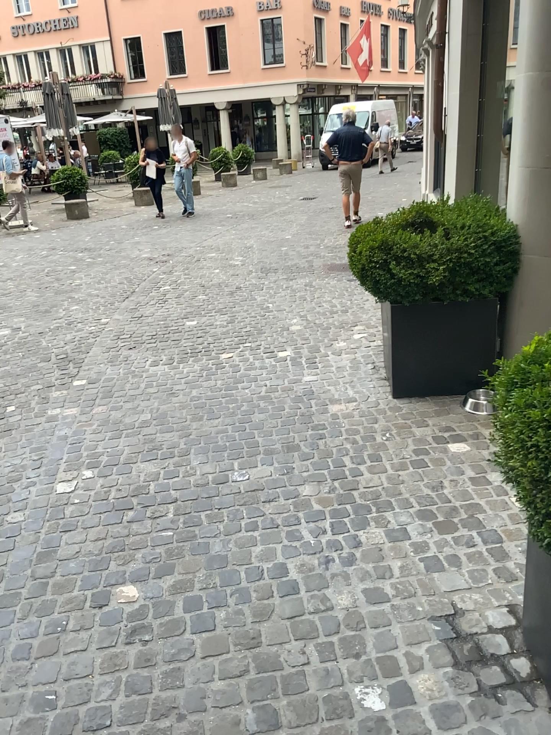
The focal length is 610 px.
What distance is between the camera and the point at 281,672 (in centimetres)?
190

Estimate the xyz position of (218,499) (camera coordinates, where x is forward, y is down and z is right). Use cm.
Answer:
(285, 65, -26)

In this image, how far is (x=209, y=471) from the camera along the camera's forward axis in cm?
311

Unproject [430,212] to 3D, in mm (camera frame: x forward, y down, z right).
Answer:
(3578, -859, 913)

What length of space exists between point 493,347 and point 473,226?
0.73 metres

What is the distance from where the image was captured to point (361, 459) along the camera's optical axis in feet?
10.1

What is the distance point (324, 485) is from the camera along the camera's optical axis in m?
2.89

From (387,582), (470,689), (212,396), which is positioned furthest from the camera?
(212,396)

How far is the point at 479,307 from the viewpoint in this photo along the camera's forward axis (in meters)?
3.52

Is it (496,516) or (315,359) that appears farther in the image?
(315,359)

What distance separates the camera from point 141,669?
196cm

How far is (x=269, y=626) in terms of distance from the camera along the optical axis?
2.08 metres

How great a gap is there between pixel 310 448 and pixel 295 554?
2.83ft

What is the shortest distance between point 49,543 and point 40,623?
503mm

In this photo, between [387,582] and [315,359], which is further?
[315,359]

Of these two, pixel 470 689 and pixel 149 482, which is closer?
pixel 470 689

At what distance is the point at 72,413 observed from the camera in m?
3.98

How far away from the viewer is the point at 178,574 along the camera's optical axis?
2.38 metres

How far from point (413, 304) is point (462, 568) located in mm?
1681

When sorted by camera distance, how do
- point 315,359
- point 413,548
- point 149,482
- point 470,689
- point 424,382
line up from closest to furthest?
point 470,689 < point 413,548 < point 149,482 < point 424,382 < point 315,359

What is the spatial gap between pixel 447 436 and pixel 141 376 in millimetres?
2312

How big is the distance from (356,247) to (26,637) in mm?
2548

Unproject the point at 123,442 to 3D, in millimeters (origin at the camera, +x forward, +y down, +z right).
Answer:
(3512, 474, -866)
